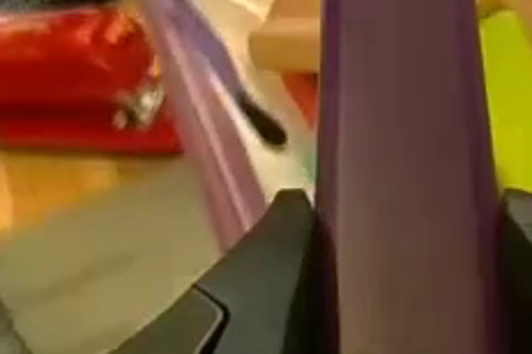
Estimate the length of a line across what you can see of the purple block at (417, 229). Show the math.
Actual size ~ 2.2 cm
Endpoints: (325, 235), (500, 224)
Size in the image = sqrt((500 - 325)**2 + (235 - 224)**2) = 175 px
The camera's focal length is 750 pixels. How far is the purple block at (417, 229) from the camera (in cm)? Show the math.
Depth = focal length * actual size / size in the image = 750 * 2.2 / 175 = 9.4 cm
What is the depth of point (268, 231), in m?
0.091
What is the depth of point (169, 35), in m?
0.156
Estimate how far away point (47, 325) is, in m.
0.278
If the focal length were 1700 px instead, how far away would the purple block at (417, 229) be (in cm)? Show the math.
Depth = focal length * actual size / size in the image = 1700 * 2.2 / 175 = 21.4 cm
